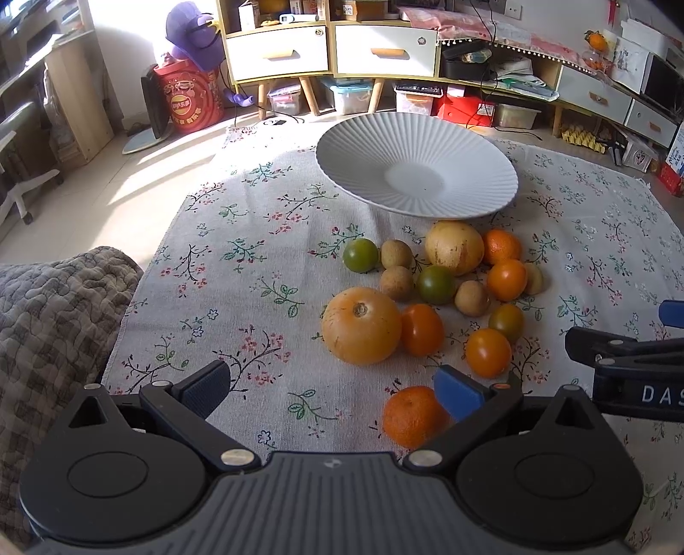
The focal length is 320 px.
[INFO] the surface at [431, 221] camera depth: 11.1 inches.
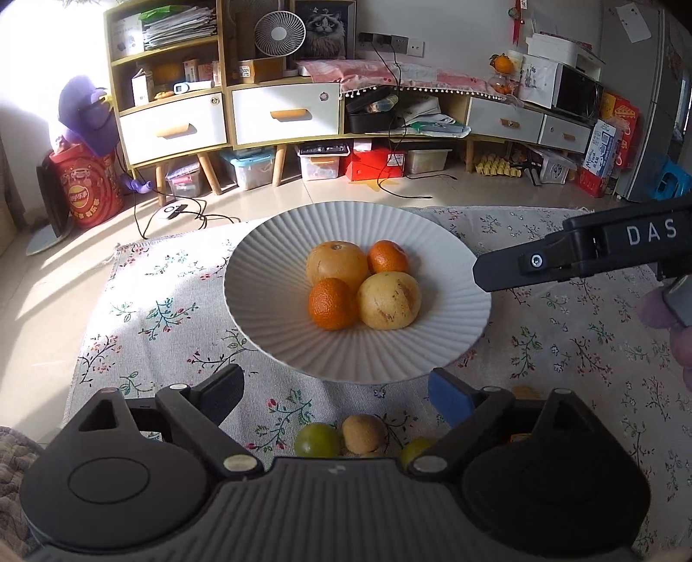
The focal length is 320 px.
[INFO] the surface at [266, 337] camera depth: 7.7 inches.
